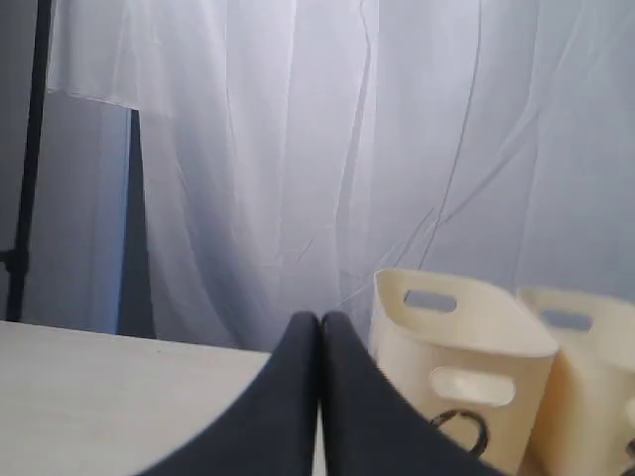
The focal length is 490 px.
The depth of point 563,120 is 78.7 centimetres.
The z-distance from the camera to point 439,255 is 84.3 centimetres.
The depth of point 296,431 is 6.9 centimetres.
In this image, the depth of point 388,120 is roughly 80.2 centimetres.
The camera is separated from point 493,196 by 81.9 centimetres.
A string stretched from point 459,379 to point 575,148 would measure 50.5 centimetres.
